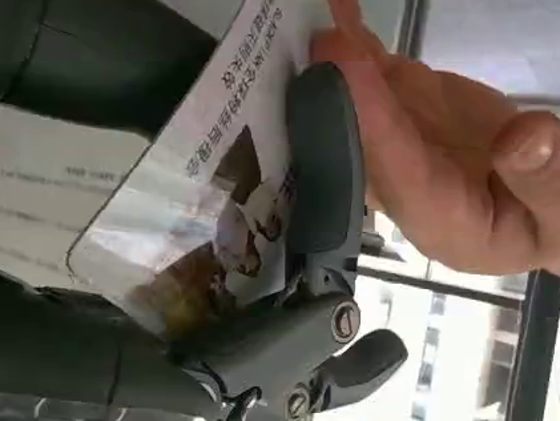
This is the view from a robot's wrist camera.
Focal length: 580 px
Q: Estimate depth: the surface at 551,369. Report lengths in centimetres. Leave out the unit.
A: 313
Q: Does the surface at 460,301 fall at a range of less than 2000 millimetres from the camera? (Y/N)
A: N
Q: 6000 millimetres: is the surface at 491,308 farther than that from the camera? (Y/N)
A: N
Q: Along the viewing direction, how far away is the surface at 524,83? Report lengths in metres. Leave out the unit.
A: 2.86
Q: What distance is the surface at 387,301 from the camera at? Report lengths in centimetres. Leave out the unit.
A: 383
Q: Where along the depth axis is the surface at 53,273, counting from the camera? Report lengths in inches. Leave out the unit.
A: 156
